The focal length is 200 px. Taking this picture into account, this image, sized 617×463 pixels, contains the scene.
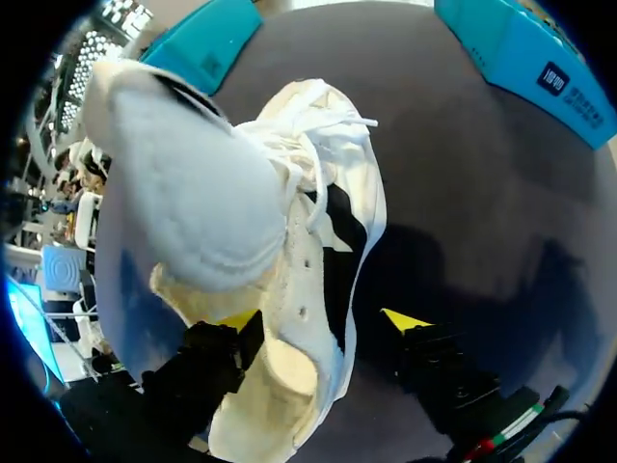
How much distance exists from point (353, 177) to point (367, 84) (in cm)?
15.3

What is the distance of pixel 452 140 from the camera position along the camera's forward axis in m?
0.15

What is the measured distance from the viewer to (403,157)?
0.16 m

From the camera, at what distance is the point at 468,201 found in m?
0.14

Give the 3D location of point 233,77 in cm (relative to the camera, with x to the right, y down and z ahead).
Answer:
(-14.4, -26.1, 23.2)

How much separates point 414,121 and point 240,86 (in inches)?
9.75

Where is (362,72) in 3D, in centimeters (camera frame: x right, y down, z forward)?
(4.9, -19.6, 18.0)

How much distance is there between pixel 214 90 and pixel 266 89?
0.11 meters

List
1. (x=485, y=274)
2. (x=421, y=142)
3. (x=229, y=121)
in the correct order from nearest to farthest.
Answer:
1. (x=485, y=274)
2. (x=421, y=142)
3. (x=229, y=121)

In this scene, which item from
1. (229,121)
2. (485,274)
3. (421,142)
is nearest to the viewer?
(485,274)

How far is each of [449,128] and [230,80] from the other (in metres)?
0.32

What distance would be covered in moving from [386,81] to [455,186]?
0.14m

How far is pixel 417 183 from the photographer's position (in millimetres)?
157

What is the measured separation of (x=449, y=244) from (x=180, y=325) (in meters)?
0.32

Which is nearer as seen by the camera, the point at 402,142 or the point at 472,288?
the point at 472,288

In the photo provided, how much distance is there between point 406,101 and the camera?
0.17m

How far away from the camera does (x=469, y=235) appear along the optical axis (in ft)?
0.46

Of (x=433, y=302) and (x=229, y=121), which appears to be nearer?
(x=433, y=302)

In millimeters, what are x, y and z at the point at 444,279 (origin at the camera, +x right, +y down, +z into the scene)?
(102, 35, 144)

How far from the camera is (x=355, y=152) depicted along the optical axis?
11.6 centimetres

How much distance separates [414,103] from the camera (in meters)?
0.16

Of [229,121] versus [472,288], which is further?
[229,121]

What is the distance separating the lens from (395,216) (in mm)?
159
